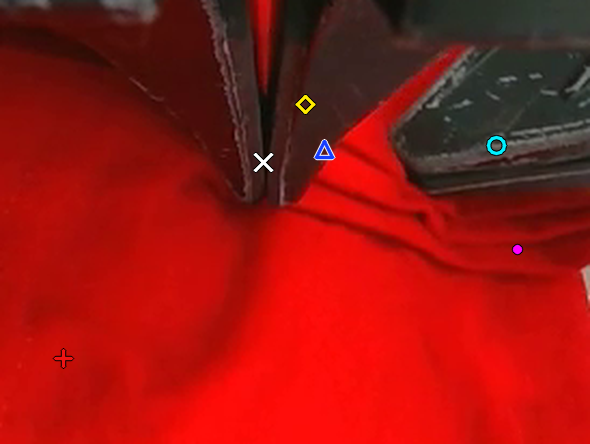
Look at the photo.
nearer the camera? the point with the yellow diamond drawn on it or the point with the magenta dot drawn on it the point with the yellow diamond drawn on it
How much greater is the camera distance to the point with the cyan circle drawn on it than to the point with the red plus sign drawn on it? around 0.068 metres
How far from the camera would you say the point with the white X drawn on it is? around 0.131 metres
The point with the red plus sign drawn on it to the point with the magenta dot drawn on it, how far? around 0.122 metres
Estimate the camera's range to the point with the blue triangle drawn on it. around 0.118 metres
